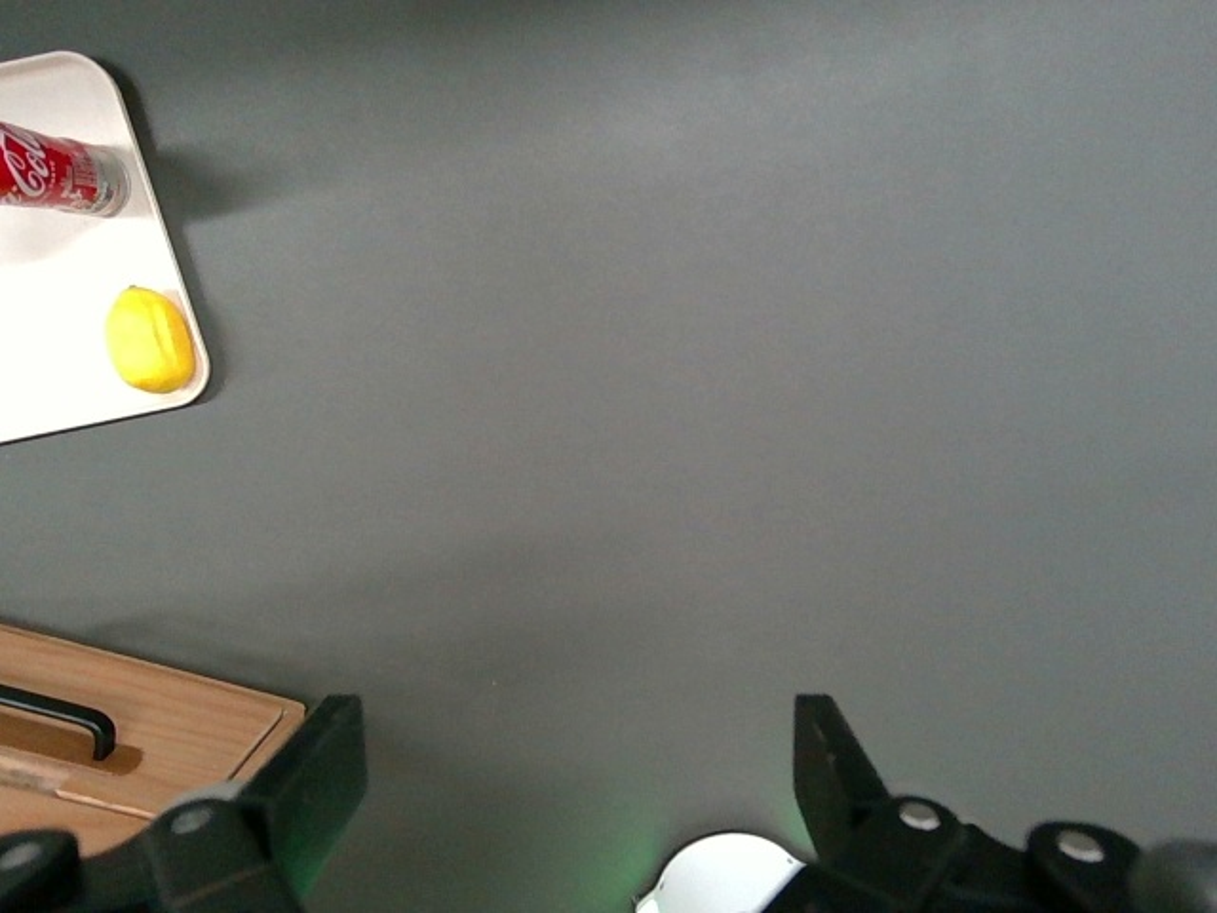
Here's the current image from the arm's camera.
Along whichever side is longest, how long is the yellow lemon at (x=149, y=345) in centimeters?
8.2 cm
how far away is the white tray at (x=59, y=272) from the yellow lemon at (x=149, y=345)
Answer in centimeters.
11.1 cm
